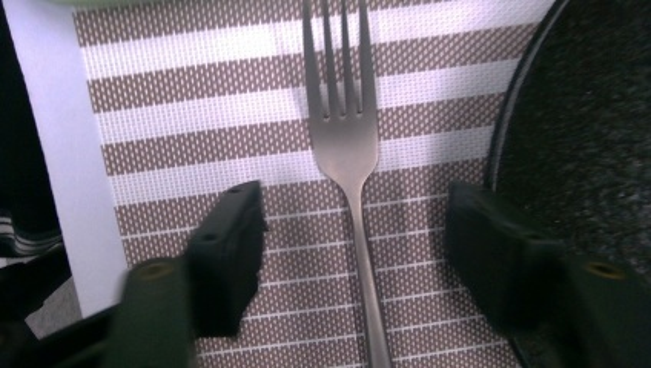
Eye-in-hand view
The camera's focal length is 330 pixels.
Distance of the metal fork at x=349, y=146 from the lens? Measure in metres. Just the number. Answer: 0.119
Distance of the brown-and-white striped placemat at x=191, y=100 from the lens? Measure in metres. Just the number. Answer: 0.118
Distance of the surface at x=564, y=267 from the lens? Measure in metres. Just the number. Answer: 0.063
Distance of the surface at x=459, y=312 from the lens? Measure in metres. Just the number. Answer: 0.131
